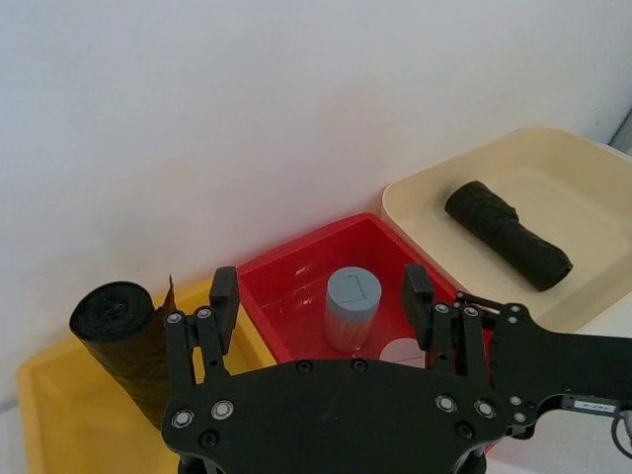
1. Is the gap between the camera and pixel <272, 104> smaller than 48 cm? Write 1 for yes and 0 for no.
1
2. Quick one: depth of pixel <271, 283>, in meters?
From where the picture was taken, pixel <271, 283> is about 0.425 m away.
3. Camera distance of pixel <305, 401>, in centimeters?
The camera is separated from pixel <305, 401> by 10.0 cm.
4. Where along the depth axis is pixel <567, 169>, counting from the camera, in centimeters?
The camera is separated from pixel <567, 169> by 58.8 cm.
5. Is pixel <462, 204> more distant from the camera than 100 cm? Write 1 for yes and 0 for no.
0
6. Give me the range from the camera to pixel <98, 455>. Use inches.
Seen from the camera, pixel <98, 455> lies at a depth of 13.0 in.
